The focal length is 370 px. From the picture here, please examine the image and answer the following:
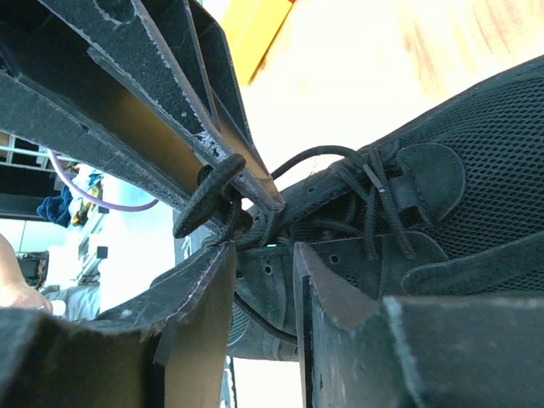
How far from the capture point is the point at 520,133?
113 millimetres

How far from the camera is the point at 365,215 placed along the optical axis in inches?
5.45

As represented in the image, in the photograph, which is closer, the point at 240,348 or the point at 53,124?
the point at 53,124

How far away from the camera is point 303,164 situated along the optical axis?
0.304 meters

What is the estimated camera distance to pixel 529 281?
12.0cm

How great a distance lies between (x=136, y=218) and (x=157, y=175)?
1.982 ft

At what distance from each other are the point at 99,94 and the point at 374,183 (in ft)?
0.327

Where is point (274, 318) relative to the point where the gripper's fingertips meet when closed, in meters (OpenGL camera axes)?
(0.005, -0.037, -0.024)

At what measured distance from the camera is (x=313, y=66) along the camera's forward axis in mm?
309

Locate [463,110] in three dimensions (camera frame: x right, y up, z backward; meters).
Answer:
(0.070, 0.034, -0.131)

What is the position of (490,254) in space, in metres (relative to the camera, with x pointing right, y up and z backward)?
(0.073, -0.017, -0.120)

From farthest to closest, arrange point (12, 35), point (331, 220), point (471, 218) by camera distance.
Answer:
point (331, 220) → point (471, 218) → point (12, 35)

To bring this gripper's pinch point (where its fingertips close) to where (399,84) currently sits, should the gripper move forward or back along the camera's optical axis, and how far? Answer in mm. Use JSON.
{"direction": "forward", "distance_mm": 85}

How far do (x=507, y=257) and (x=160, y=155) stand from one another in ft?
0.392

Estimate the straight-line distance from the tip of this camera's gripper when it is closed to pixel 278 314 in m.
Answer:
0.041

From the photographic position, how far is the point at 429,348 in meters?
0.031

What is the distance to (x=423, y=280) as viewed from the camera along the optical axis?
13.4 centimetres

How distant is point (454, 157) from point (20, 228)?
14.371ft

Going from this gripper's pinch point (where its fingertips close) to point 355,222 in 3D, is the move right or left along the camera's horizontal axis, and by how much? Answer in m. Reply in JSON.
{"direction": "right", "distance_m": 0.039}

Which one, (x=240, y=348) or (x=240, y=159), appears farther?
(x=240, y=348)

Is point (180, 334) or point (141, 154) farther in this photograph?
point (141, 154)

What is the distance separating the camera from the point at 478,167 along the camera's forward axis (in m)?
0.118

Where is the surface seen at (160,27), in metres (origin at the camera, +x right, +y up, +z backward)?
(-0.037, 0.059, -0.122)

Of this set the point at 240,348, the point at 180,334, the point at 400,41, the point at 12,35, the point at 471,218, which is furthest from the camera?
the point at 400,41

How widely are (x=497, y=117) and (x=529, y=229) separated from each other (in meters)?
0.037

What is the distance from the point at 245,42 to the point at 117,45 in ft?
0.959

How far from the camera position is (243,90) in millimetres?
406
